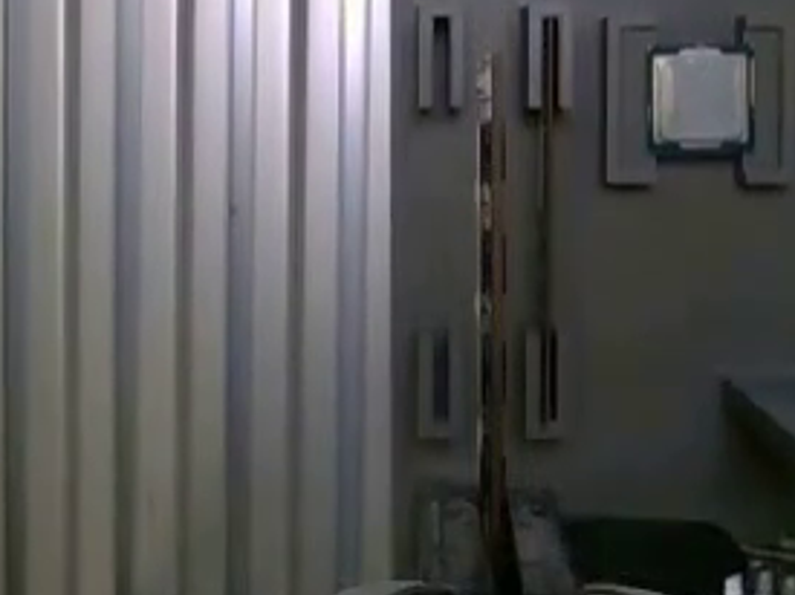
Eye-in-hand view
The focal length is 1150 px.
The camera sees the square silver processor chip at x=701, y=96 at a depth of 38.5 cm.
To fit around the square silver processor chip at x=701, y=96, the fingers should spread 3.3 cm.
